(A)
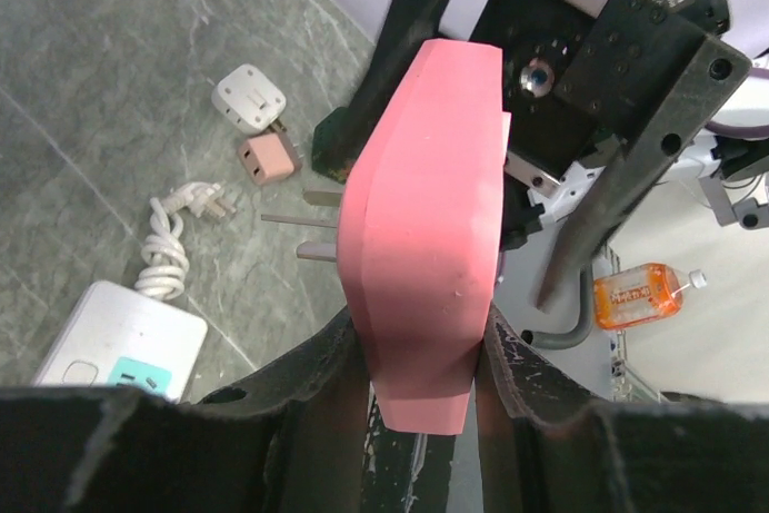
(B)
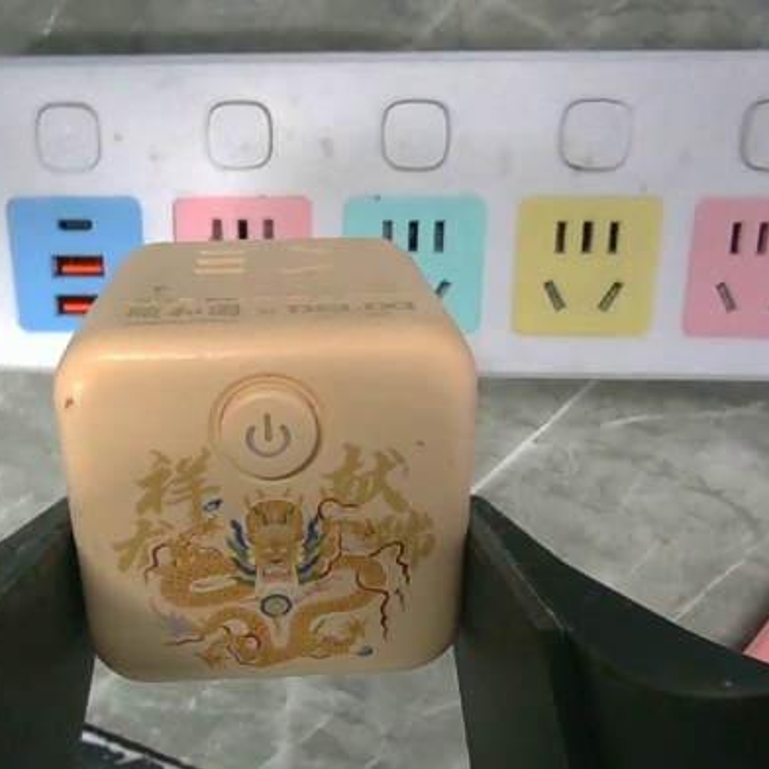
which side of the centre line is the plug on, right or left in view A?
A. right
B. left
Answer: B. left
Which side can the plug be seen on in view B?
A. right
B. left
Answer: B. left
